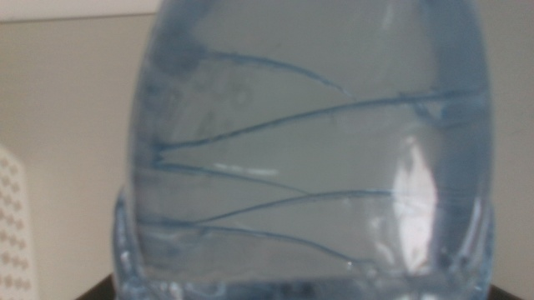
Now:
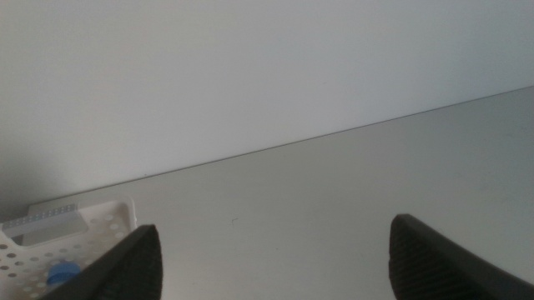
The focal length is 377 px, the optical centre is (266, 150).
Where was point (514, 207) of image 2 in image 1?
[512, 147]
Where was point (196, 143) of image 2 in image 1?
out of view
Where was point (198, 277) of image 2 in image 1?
[81, 185]
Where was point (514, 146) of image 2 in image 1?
[527, 69]
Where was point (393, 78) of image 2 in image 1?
out of view
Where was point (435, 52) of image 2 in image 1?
out of view
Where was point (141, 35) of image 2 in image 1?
out of view
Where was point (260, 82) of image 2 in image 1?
out of view
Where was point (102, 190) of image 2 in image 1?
out of view
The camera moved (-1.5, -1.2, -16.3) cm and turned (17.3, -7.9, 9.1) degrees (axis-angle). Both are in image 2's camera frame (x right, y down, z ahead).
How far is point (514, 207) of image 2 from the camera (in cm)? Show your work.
In image 1: (512, 147)
Lens distortion: small
With the camera's turn undone = (512, 147) rotated by (-17.3, 7.9, -9.1) degrees = (609, 220)
Shift in x = 609 − 514 = 95 px
Pixels from centre = 609 − 266 = 343 px
Depth = (focal length × move right − pixels from centre × move ahead) ÷ shift = (377 × (-1.5) − 343 × (-16.3)) ÷ 95 = (-565.5 − (-5590.9)) ÷ 95 = 5025.4 ÷ 95 = 52.9 cm
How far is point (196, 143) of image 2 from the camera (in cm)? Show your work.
In image 1: out of view, so can't triangulate
Depth ≈ 59.1 cm
